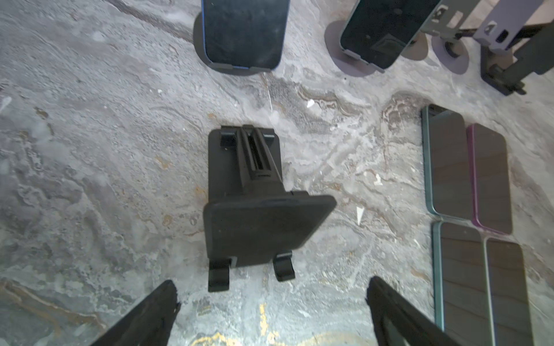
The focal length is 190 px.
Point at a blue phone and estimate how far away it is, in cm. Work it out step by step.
Pixel: (244, 32)
Edges: (203, 35), (284, 35)
Apparent size = 284 - 203 = 81 px
Physical size ≈ 6.8 cm
Depth = focal length * physical size / apparent size = 190 * 6.8 / 81 = 16.0 cm
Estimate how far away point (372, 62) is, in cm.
21.3
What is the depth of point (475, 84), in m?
0.32
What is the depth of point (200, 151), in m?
0.18
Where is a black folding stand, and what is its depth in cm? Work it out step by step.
Pixel: (254, 209)
Edges: (203, 210), (335, 200)
Apparent size = sqrt((335 - 203)^2 + (210 - 200)^2) = 132 px
Physical size ≈ 6.2 cm
Depth = focal length * physical size / apparent size = 190 * 6.2 / 132 = 8.9 cm
